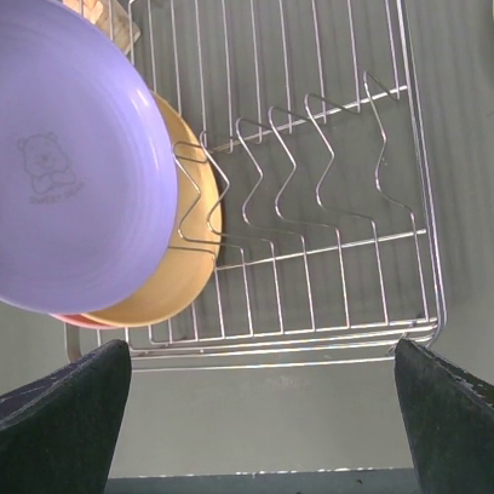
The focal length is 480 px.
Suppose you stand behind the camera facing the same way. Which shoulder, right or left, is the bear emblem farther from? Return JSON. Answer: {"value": "right"}
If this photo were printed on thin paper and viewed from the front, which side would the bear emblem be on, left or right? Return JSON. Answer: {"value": "left"}
